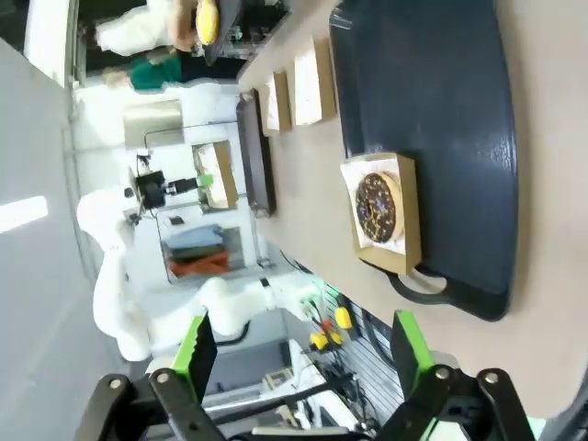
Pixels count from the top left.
<question>Looking at this photo, is point 127,17 or point 475,136 farther from where the picture was taken?</question>
<answer>Point 127,17.</answer>
<question>Looking at this photo, is point 36,62 or point 302,96 farther from where the picture was taken?</question>
<answer>Point 36,62.</answer>
<question>Looking at this photo, is point 301,90 or point 71,305 farther from where the picture was taken?</question>
<answer>Point 71,305.</answer>
<question>Tell me the distance from the viewpoint to point 163,152.</question>
<answer>About 3.98 metres.</answer>
<question>Quick check: how far is point 36,62 from point 127,17?</question>
<answer>About 2.17 metres.</answer>
